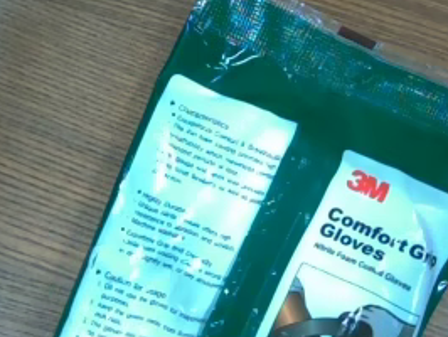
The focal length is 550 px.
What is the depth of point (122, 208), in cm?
20.4
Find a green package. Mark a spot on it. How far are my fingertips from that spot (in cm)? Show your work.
Where the fingertips would meet: pixel (206, 294), depth ≈ 9.5 cm
Green package: pixel (317, 160), depth ≈ 20.8 cm
Forward = object depth - fingertip depth = 20.8 - 9.5 = 11.3 cm
Right of the fingertips ≈ 4.1 cm
Down from the fingertips ≈ -1.1 cm
Distance = √(forward² + right² + down²) = √(11.3² + 4.1² + (-1.1)²) = 12.1 cm
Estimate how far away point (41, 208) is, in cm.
21.4
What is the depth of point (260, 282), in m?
0.208
